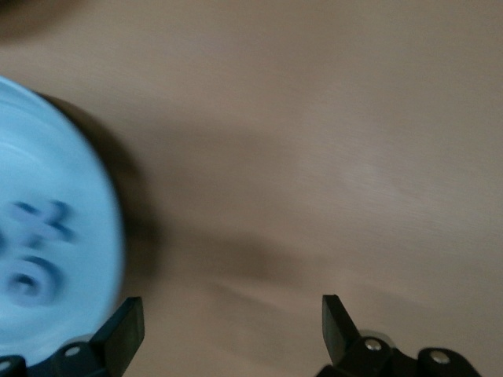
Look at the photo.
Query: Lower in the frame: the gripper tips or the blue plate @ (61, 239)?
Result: the gripper tips
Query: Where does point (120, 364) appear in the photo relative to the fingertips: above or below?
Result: below
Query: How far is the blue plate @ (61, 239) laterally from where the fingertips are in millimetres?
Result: left by 111
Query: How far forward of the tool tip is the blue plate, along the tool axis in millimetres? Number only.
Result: 33
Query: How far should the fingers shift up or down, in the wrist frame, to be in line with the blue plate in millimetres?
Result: up by 24
